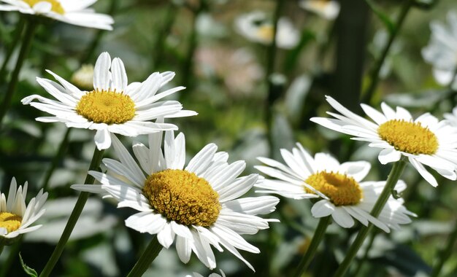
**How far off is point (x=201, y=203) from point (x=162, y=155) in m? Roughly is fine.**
0.03

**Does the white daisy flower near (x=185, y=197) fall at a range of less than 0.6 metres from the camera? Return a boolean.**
True

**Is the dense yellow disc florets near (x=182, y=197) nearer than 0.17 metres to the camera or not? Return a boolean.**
False

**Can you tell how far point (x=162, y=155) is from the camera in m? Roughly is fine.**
0.37

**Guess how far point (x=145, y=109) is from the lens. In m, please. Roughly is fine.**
0.37

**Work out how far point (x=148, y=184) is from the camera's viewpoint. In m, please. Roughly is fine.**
0.35

